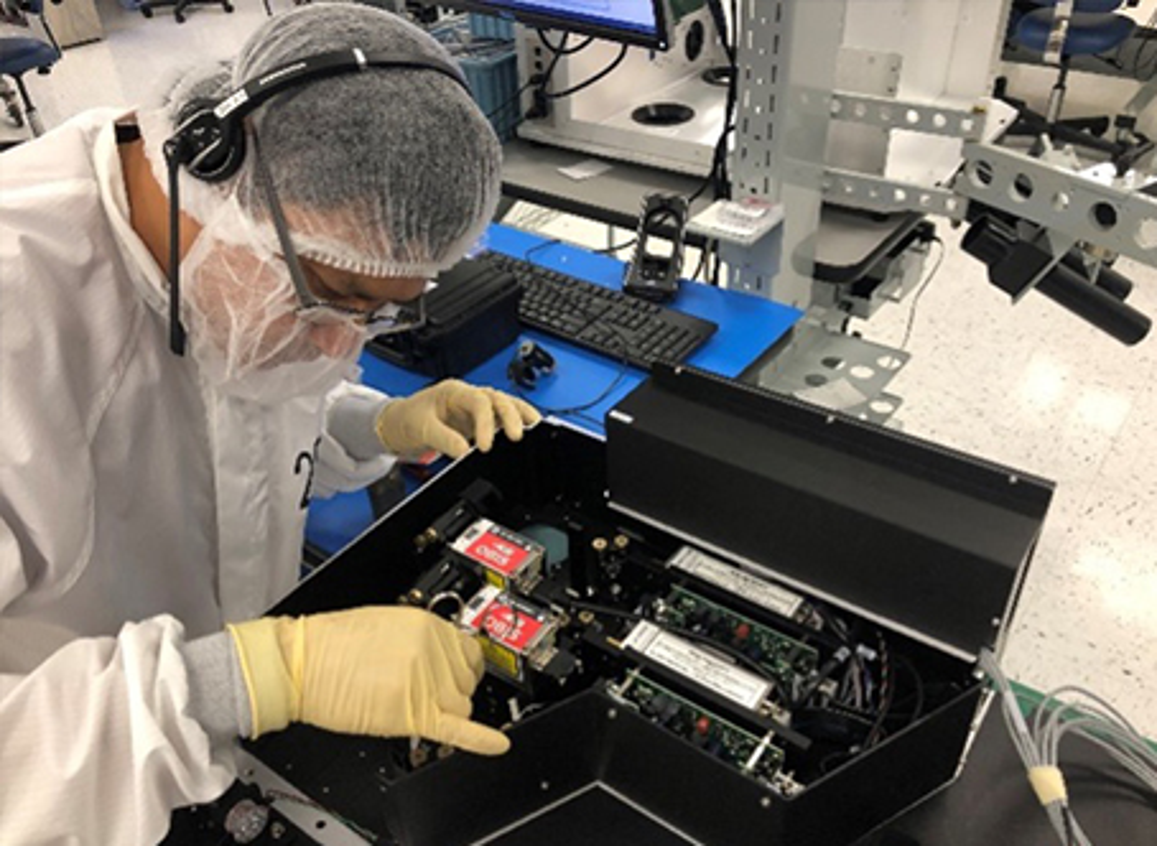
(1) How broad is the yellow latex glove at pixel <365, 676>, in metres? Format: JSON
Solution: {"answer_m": 0.094}
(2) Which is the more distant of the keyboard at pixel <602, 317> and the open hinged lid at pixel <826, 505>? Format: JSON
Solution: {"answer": "keyboard"}
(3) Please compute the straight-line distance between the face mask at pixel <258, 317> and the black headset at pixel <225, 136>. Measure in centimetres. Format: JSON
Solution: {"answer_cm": 15.1}
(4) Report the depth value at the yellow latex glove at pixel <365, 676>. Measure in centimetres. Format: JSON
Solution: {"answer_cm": 92.9}
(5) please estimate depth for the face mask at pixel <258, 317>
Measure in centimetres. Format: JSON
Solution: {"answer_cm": 96.2}
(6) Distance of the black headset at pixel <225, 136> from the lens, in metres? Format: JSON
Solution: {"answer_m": 0.866}
